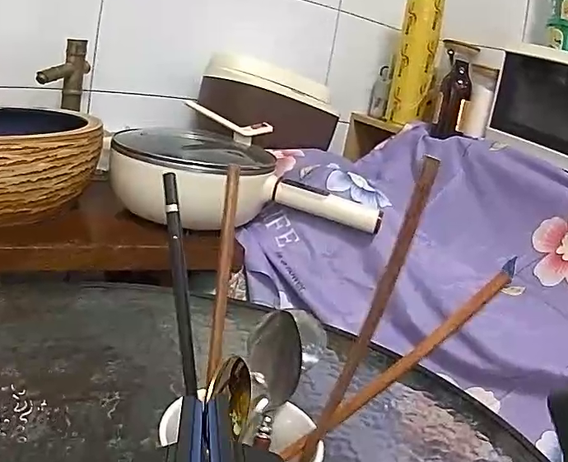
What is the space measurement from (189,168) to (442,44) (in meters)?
0.826

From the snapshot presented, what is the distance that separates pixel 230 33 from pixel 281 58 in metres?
0.151

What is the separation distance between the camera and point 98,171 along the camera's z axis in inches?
39.62

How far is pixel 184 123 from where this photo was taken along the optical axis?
3.804 ft

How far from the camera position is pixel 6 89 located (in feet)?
3.068

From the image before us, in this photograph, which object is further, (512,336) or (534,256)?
(534,256)

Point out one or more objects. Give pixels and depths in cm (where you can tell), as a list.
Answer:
- steel spoon (275, 351): 26.8 cm
- gold spoon (230, 384)
- black chopstick (178, 285)
- white lidded pan (184, 174)

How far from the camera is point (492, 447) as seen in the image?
43.4cm

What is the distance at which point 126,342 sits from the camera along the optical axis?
47.9cm

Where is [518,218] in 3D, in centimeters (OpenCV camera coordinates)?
(44.7, -3.1, 88.8)

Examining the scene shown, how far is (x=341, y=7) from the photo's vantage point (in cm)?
124.2

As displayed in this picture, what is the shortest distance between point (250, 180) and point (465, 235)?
1.406 ft

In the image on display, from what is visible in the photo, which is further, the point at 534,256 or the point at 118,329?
the point at 534,256

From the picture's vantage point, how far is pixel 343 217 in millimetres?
807

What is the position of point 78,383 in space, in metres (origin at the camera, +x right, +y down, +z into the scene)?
(-0.178, 0.133, 0.401)

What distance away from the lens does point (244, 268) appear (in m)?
0.802

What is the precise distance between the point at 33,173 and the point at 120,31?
0.515m
